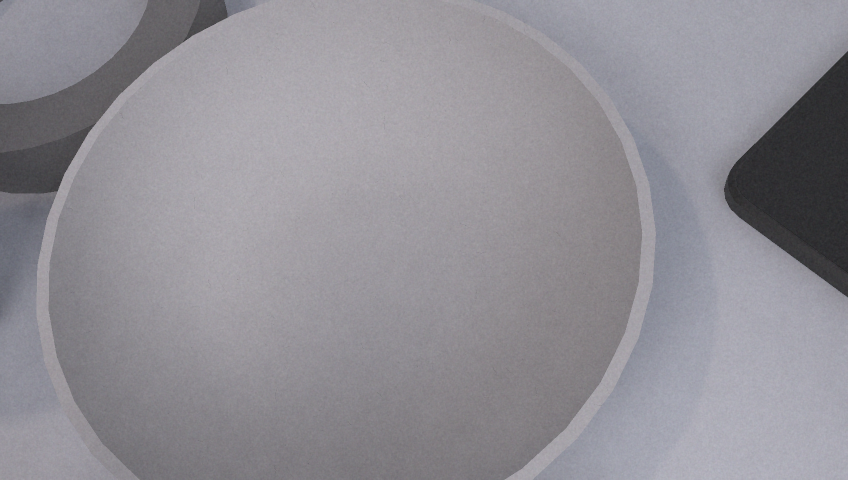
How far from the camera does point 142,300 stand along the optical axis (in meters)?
0.23

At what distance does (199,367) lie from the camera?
0.744 ft

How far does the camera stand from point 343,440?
0.22 meters

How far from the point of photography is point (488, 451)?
198 millimetres

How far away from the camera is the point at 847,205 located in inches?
8.98

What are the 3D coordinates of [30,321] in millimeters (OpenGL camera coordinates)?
(-113, -23, -249)

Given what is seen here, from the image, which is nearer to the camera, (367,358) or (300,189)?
(367,358)

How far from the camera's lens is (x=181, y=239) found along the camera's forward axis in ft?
0.79

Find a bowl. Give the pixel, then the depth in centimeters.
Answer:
(347, 251), 24.3 centimeters

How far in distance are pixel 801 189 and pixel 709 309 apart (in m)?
0.04

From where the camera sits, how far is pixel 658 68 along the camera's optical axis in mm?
263

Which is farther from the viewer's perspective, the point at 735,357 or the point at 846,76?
the point at 846,76

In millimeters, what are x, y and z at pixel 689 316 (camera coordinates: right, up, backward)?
(70, -20, -228)

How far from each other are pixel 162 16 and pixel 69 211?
75mm

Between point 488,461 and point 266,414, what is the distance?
6.2 cm

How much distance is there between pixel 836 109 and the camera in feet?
0.79

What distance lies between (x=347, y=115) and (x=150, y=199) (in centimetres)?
6.0

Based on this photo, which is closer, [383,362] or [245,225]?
[383,362]
